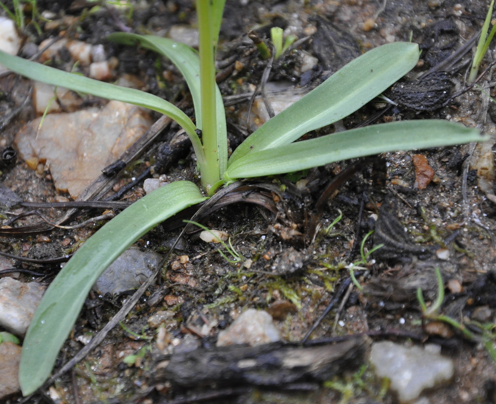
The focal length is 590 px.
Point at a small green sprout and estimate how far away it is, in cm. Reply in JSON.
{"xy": [228, 248], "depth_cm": 18.1}
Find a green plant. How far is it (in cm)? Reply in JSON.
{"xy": [362, 260], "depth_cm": 17.3}
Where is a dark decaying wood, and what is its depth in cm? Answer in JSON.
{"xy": [261, 364], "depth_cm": 15.1}
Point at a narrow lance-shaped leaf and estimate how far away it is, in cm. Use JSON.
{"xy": [352, 147], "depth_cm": 16.1}
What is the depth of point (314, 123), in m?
0.185
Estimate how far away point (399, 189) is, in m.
0.186
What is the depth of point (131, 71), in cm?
23.8
